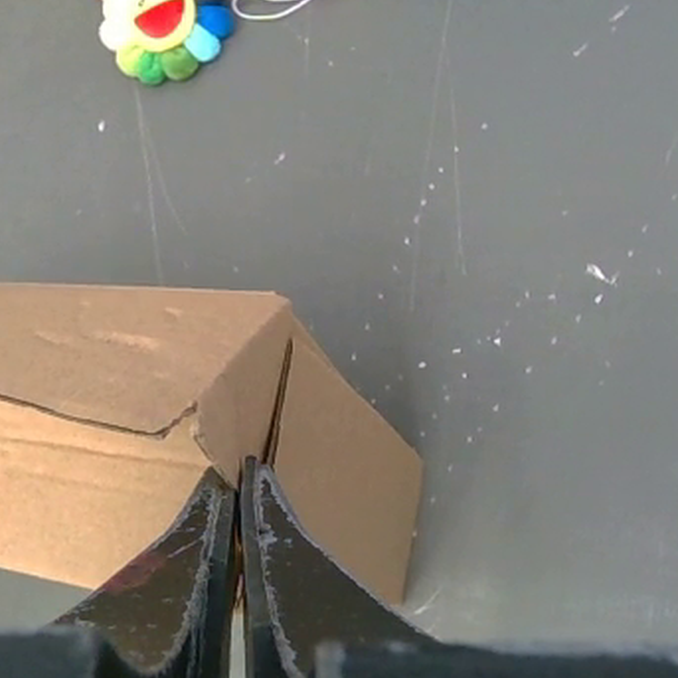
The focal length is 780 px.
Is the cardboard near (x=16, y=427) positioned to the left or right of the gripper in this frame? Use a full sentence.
In this image, the cardboard near (x=16, y=427) sits on the gripper's left.
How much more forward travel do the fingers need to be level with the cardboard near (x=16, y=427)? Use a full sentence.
The gripper's remaining advance to be level with the cardboard near (x=16, y=427) is 2.9 centimeters.
